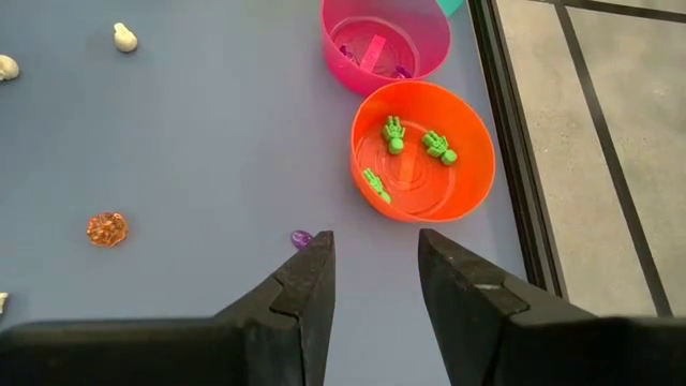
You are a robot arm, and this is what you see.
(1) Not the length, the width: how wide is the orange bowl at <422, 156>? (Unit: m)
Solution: 0.115 metres
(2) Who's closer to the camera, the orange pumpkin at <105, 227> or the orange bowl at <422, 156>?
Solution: the orange pumpkin
